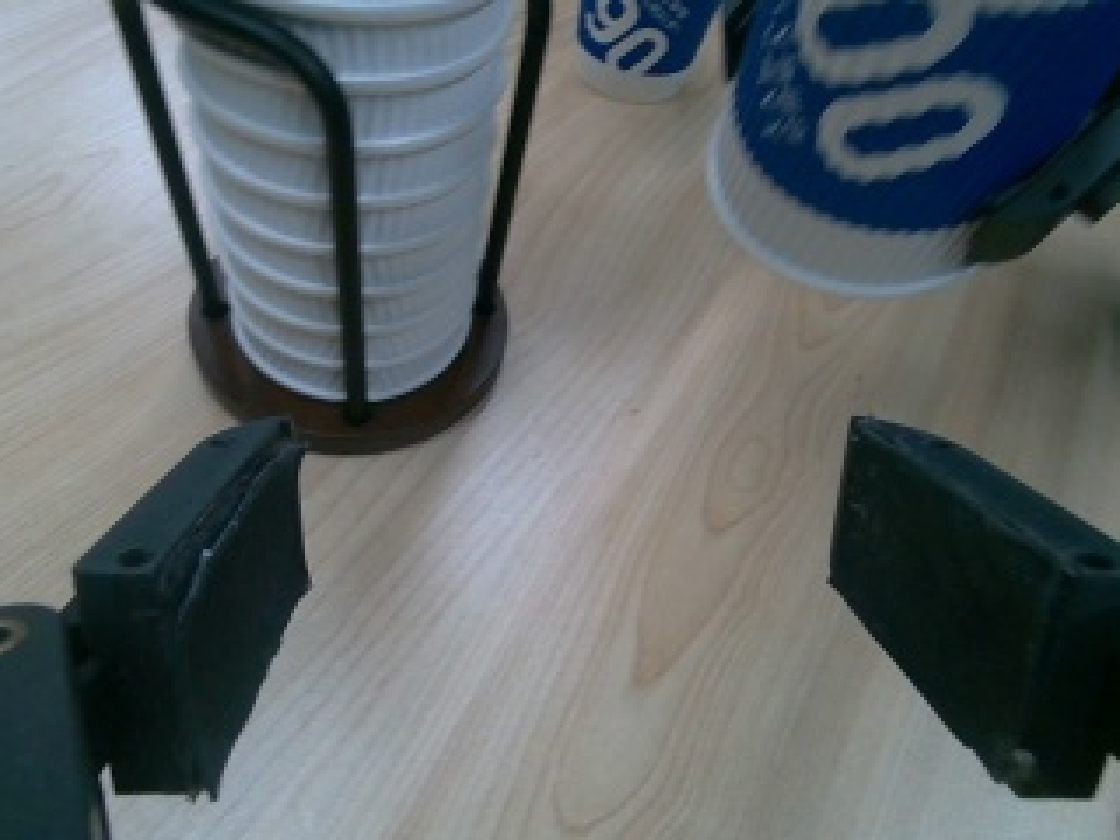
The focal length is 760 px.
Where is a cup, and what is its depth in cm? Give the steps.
Location: (638, 33)
Opposite edges: (582, 50), (694, 50)
Apparent size = 694 - 582 = 112 px
Actual size: about 5.4 cm
Depth = focal length * actual size / apparent size = 760 * 5.4 / 112 = 36.6 cm
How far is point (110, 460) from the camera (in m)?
0.225
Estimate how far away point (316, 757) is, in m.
0.184
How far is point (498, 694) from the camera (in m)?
0.198
